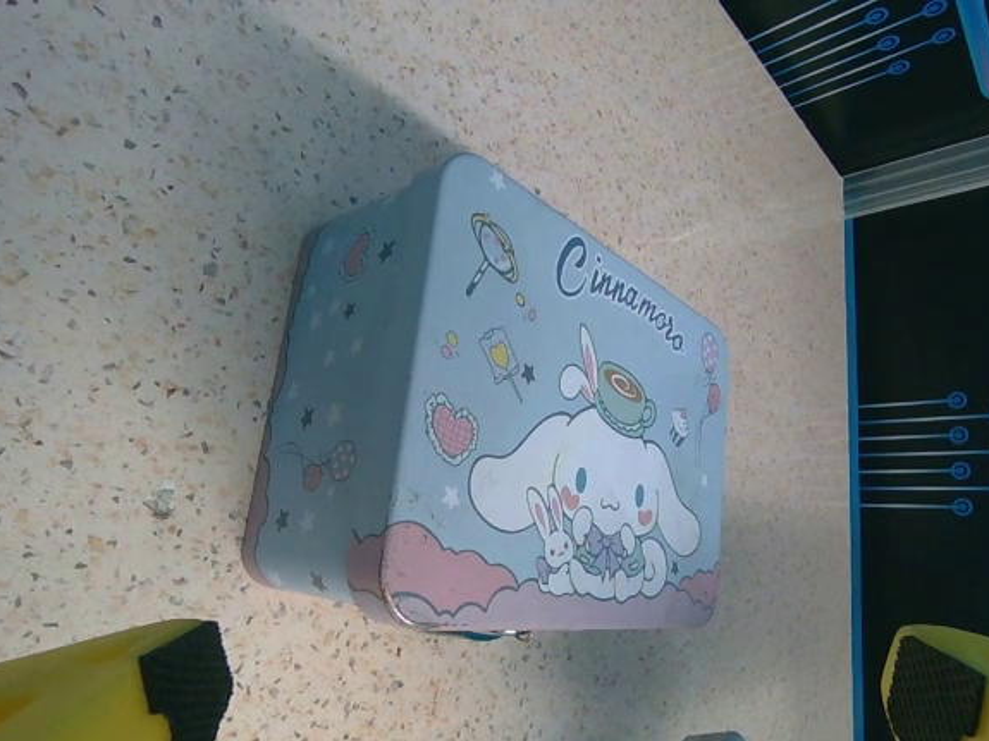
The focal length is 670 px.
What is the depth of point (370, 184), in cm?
25.2
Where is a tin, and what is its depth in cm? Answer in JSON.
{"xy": [508, 396], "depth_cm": 19.1}
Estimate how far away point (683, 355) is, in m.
0.27
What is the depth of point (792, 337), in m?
0.58
